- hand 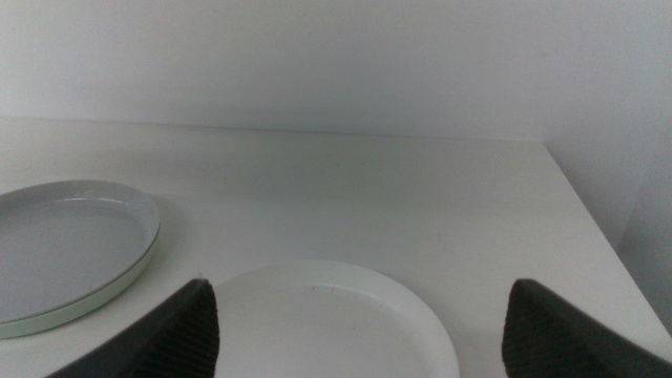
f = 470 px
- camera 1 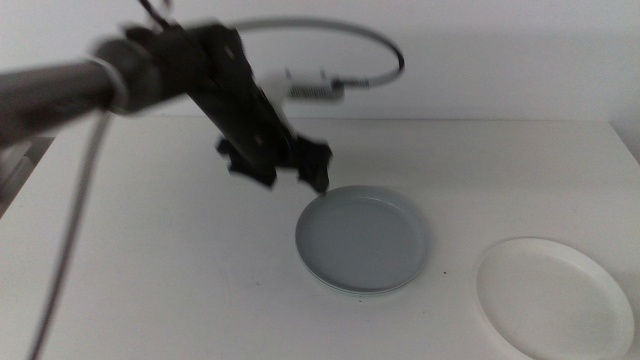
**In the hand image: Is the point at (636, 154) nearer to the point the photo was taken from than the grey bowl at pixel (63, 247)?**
nope

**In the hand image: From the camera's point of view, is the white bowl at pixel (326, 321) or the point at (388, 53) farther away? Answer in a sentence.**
As for the point at (388, 53) and the white bowl at pixel (326, 321), the farther away is the point at (388, 53).

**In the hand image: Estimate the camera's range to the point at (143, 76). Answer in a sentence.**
The distance from the camera to the point at (143, 76) is 62.5 centimetres.

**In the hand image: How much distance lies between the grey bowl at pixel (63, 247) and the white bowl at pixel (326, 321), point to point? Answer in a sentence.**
The 3D distance between the grey bowl at pixel (63, 247) and the white bowl at pixel (326, 321) comes to 23.6 centimetres.

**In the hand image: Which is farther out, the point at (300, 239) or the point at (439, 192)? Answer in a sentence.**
When the point at (300, 239) and the point at (439, 192) are compared by camera distance, the farther is the point at (439, 192).

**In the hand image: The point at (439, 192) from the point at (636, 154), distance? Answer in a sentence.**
The distance from the point at (439, 192) to the point at (636, 154) is 31.3 centimetres.

